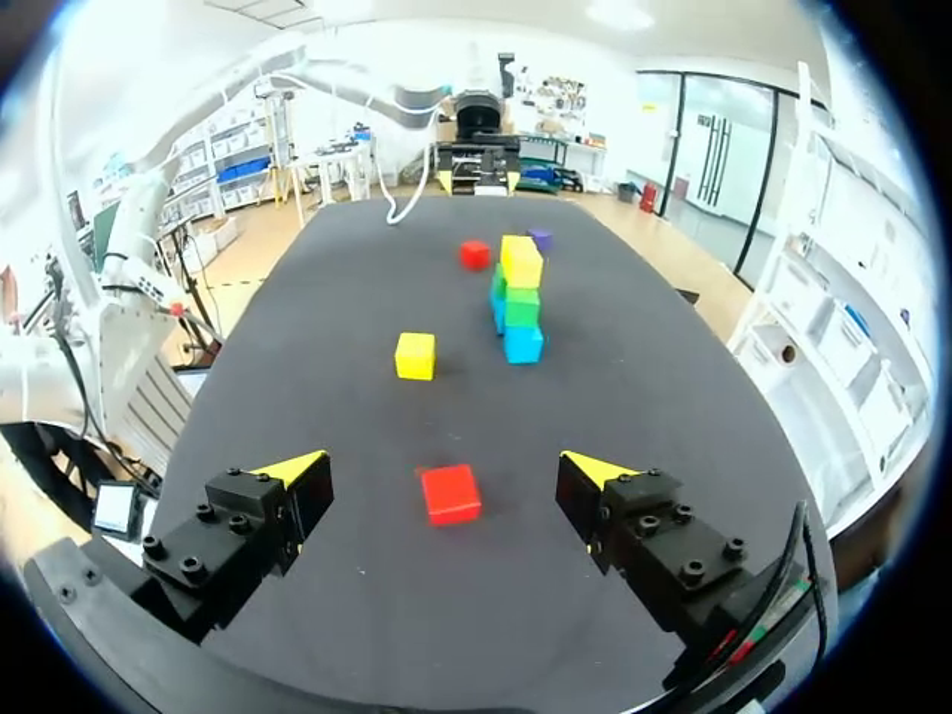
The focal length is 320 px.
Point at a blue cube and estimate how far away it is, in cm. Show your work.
Position in the image: (524, 341)
Edges: (505, 345), (542, 345)
Size in pixels = 542 - 505 = 37 px
Actual size ≈ 3.6 cm
Distance from the camera = focal length · actual size / size in pixels = 320 · 3.6 / 37 = 31.1 cm
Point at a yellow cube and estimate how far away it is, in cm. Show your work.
Position in the image: (414, 356)
Edges: (415, 333), (415, 378)
Size in pixels = 378 - 333 = 45 px
Actual size ≈ 4.0 cm
Distance from the camera = focal length · actual size / size in pixels = 320 · 4.0 / 45 = 28.4 cm
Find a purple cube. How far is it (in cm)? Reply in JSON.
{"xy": [543, 237], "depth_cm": 48.5}
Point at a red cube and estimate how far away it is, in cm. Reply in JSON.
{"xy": [451, 491], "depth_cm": 17.7}
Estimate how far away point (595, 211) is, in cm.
330.9
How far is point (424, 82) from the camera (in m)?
0.434
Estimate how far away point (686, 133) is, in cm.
266.7
